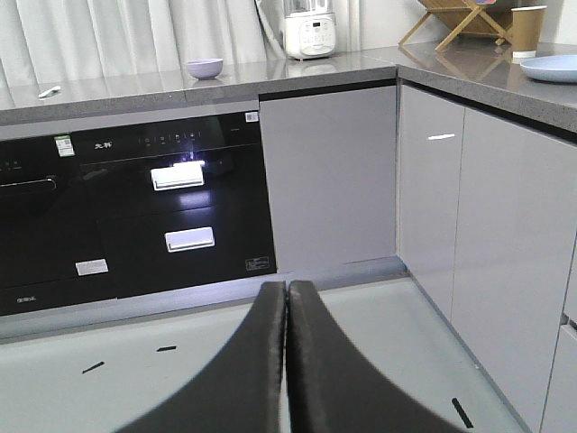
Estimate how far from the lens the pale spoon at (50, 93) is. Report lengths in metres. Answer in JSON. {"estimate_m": 1.55}
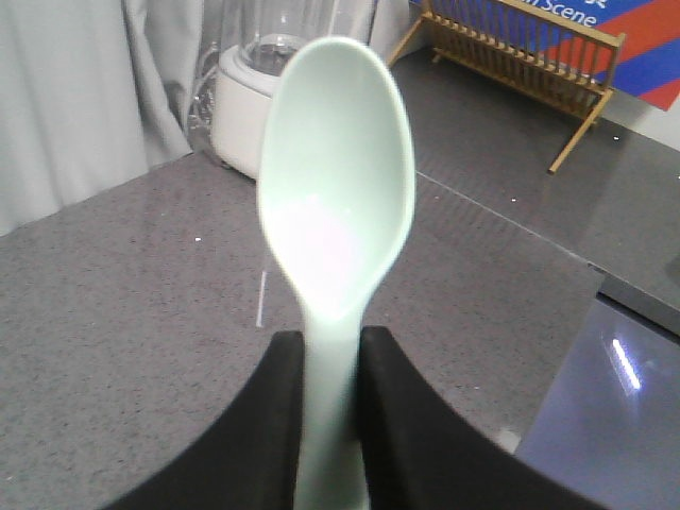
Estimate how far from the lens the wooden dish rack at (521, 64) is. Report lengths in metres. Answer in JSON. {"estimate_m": 1.12}
